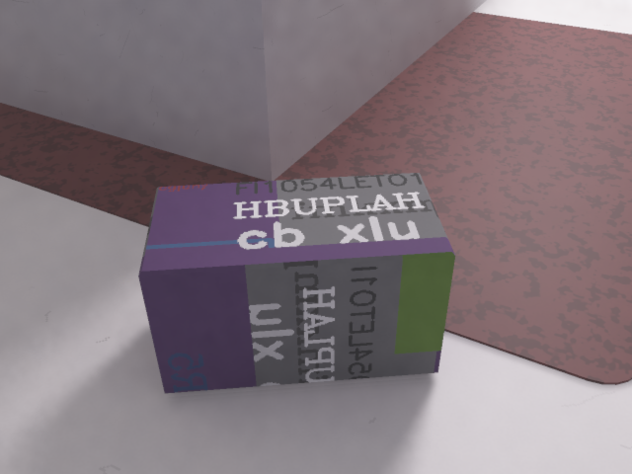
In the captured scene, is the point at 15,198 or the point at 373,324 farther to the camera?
the point at 15,198

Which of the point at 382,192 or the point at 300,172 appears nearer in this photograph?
the point at 382,192

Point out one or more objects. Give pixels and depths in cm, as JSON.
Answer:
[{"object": "box", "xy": [295, 281], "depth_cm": 16.3}]

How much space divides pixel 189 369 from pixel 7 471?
52 mm

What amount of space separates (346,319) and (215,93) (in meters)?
0.14

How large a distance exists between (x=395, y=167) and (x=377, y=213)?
114 mm

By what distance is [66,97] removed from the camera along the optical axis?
1.044ft

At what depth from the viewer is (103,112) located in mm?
310

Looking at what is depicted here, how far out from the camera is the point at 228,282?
0.530 ft

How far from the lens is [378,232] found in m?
0.17

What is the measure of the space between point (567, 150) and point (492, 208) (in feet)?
0.22

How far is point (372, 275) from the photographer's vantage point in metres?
0.16

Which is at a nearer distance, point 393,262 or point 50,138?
point 393,262

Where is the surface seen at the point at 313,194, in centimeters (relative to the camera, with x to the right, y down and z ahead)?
(-0.1, -1.2, 18.6)

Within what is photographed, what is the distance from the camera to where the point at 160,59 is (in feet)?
0.90

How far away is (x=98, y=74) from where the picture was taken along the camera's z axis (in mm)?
298

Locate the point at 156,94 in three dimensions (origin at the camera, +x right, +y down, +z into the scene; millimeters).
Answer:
(-71, -63, 286)

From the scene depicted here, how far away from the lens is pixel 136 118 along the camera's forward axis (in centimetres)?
30.0
